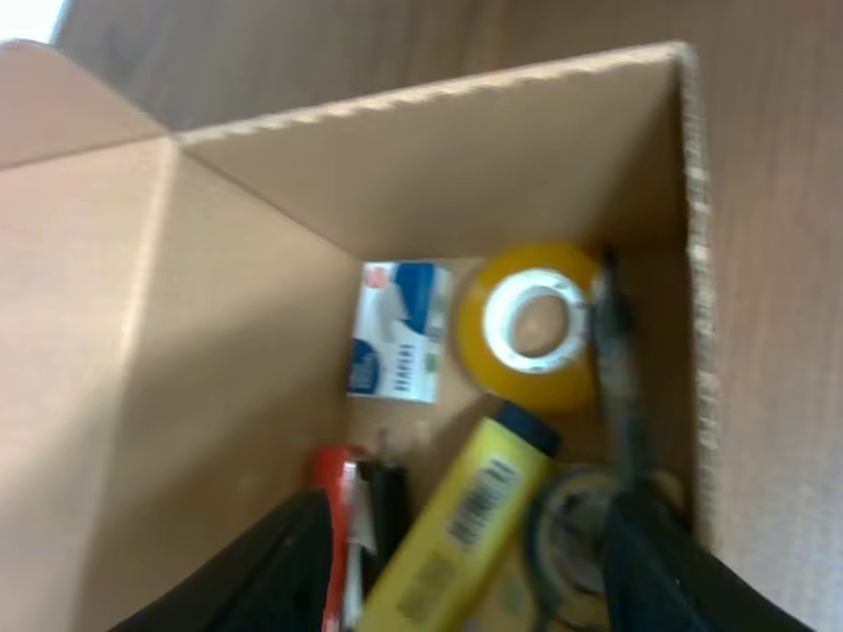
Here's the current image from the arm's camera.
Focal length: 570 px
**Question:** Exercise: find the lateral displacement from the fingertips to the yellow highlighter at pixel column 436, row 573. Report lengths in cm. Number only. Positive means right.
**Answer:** -0.6

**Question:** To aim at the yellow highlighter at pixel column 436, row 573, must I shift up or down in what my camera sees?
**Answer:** down

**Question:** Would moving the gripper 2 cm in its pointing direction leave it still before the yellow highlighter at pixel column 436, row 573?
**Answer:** Yes.

